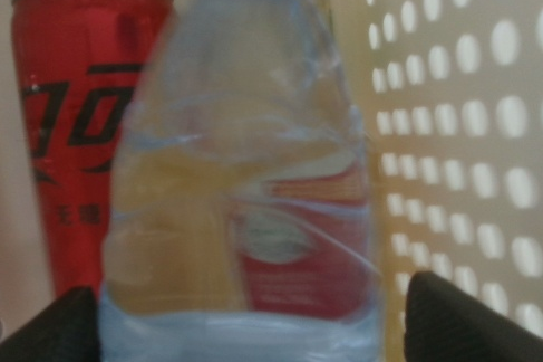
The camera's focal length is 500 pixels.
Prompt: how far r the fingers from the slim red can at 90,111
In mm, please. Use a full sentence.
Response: Measured at the fingertips, my distance to the slim red can at 90,111 is 78 millimeters.

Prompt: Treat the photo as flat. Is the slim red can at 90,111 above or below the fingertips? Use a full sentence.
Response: In the photo, the slim red can at 90,111 is above the fingertips.

